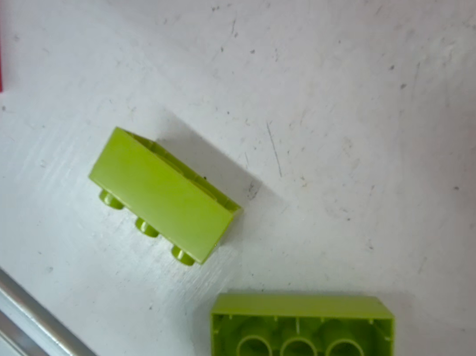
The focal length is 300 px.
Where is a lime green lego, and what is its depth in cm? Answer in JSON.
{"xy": [296, 347], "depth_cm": 11.1}
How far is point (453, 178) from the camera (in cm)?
11.5
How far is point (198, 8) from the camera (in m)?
0.12
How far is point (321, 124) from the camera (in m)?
0.12
